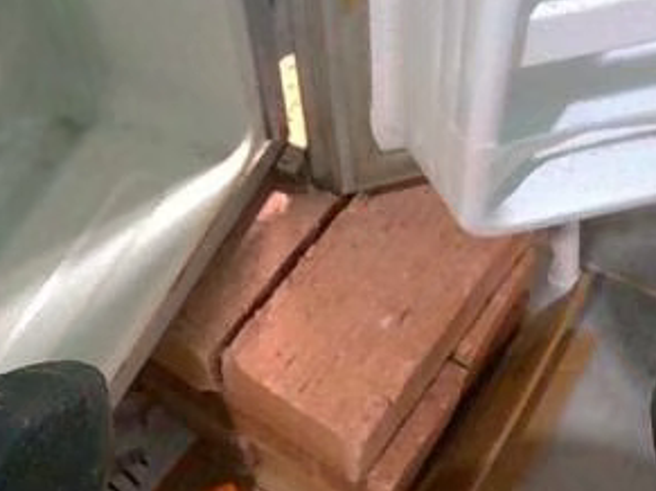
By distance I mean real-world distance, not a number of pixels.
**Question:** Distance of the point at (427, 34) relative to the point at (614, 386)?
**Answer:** I get 443 mm.

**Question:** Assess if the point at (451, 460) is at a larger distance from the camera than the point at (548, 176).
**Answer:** yep

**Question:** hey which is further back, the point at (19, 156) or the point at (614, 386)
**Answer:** It's the point at (614, 386).

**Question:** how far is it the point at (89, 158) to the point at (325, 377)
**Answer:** About 175 mm.

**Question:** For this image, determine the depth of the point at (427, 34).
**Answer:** Looks like 349 mm.

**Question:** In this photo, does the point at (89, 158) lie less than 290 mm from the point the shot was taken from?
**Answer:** nope

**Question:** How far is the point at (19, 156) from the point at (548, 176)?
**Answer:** Looks like 269 mm.

